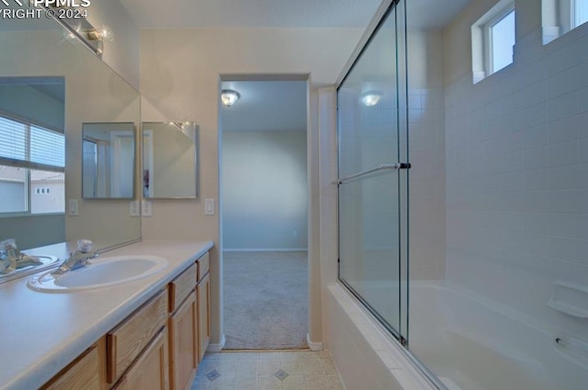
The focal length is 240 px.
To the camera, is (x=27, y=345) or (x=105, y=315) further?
(x=105, y=315)

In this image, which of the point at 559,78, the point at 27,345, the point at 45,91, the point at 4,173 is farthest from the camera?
the point at 559,78

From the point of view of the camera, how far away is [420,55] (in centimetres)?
213

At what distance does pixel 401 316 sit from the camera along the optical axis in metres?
1.25

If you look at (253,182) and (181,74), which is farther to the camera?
(253,182)

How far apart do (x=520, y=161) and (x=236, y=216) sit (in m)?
4.63

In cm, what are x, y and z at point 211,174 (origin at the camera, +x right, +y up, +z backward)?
(-67, 16, -195)

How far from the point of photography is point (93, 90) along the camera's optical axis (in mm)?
1399

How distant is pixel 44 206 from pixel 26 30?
0.77m

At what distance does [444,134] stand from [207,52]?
208 centimetres

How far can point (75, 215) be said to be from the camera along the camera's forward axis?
1.26m

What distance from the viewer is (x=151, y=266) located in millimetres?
1277

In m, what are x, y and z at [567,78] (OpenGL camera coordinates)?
(1.39, 0.60, -1.31)

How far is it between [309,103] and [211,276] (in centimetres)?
161

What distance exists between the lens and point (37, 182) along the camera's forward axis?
104 centimetres

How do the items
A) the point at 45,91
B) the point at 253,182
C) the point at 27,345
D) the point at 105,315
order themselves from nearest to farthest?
the point at 27,345, the point at 105,315, the point at 45,91, the point at 253,182

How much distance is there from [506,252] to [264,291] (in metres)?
2.45

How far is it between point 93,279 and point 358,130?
1878 mm

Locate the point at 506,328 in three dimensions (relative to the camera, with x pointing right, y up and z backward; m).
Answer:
(1.27, -0.81, -1.52)

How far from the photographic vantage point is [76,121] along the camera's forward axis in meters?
1.25

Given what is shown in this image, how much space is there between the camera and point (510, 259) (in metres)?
1.62

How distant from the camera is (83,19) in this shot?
1331 mm

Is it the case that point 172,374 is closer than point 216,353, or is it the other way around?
point 172,374
